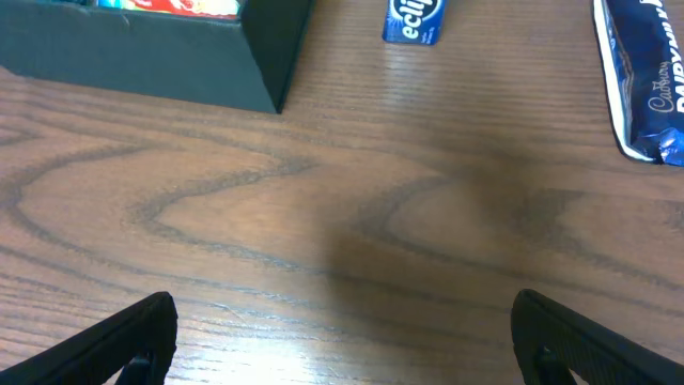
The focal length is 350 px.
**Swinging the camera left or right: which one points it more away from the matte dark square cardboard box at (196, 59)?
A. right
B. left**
A

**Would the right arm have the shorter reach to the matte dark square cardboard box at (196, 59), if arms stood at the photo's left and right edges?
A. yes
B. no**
B

